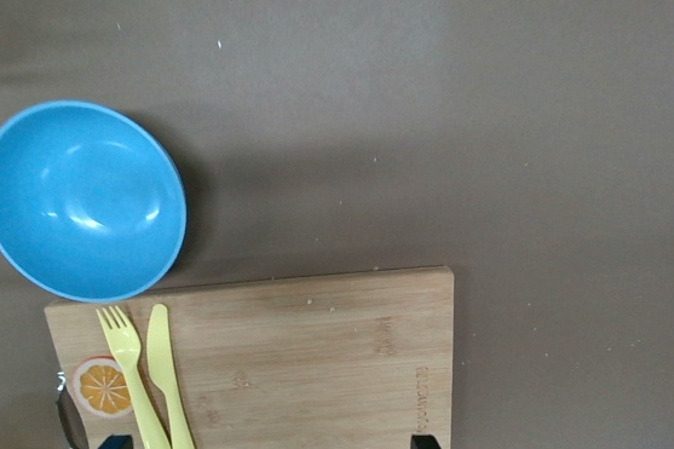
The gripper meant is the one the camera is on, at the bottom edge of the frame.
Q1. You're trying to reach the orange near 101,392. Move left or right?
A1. left

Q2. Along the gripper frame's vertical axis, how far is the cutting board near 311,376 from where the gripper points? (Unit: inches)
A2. down by 2.0 inches

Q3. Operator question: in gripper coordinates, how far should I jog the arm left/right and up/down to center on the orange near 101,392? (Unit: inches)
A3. left by 6.3 inches / down by 2.5 inches

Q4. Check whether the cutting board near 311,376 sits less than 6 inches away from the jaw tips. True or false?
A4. false

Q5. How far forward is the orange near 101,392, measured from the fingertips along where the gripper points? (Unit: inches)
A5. approximately 8.9 inches

